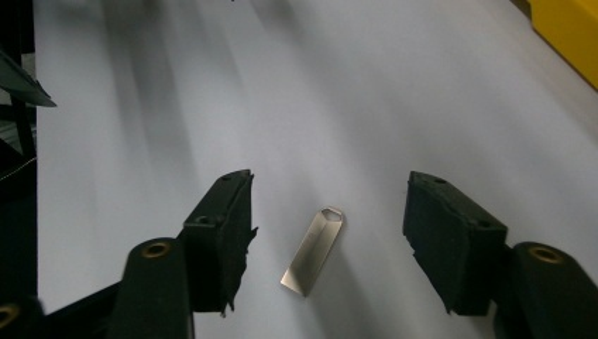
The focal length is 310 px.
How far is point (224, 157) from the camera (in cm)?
15.8
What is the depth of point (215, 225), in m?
0.067
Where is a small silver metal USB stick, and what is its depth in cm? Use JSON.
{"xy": [315, 253], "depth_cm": 13.0}
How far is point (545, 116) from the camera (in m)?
0.145
